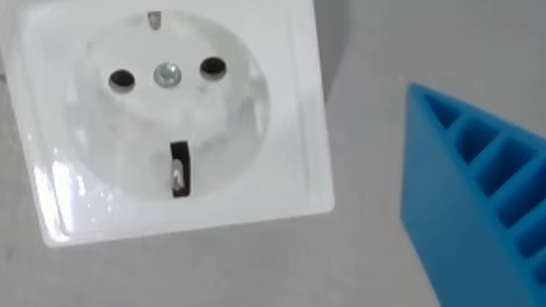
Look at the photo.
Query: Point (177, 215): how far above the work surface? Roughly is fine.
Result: It's 2 inches up.
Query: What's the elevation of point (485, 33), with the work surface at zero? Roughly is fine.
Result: It's 0 inches up.
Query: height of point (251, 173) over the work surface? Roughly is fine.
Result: It's 2 inches up.
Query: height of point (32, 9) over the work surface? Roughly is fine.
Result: Its height is 2 inches.
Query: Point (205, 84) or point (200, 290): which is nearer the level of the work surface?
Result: Point (200, 290) is lower.
